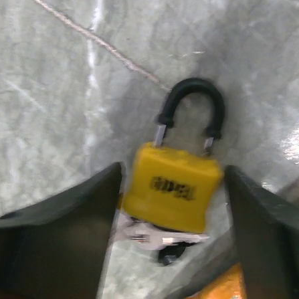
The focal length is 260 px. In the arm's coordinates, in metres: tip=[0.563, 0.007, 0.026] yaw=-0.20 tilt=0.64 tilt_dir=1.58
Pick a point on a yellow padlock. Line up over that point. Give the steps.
Yellow padlock: pixel (171, 188)
Spot straight below the gripper: (174, 171)
Offset right in the image ≈ 0.003 m
Offset up in the image ≈ 0.000 m
Image right, in the arm's axes = (cos(yaw), sin(yaw)) = (cos(-0.20), sin(-0.20)) = (0.980, -0.199)
Image up, in the arm's axes = (-sin(yaw), cos(yaw)) = (0.199, 0.980)
Move = offset right × image right + offset up × image up = 0.003 × (0.980, -0.199) + 0.000 × (0.199, 0.980) = (0.003, -0.001) m
Target = tip + move = (0.563, 0.007) + (0.003, -0.001) = (0.566, 0.006) m
Length of the move = √(0.003² + (-0.001)²) = 0.003 m
Lined up before moving (within 0.02 m)? 0.003 < 0.02, so yes
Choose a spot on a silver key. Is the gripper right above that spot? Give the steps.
Silver key: pixel (147, 236)
Spot straight below the gripper: (174, 171)
Offset right in the image ≈ -0.010 m
Offset up in the image ≈ -0.031 m
Image right, in the arm's axes = (cos(yaw), sin(yaw)) = (cos(-0.20), sin(-0.20)) = (0.980, -0.199)
Image up, in the arm's axes = (-sin(yaw), cos(yaw)) = (0.199, 0.980)
Move = offset right × image right + offset up × image up = -0.010 × (0.980, -0.199) + (-0.031) × (0.199, 0.980) = (-0.016, -0.028) m
Target = tip + move = (0.563, 0.007) + (-0.016, -0.028) = (0.547, -0.021) m
Length of the move = √((-0.016)² + (-0.028)²) = 0.032 m
Lined up (within 0.02 m)? 0.032 ≥ 0.02, so no
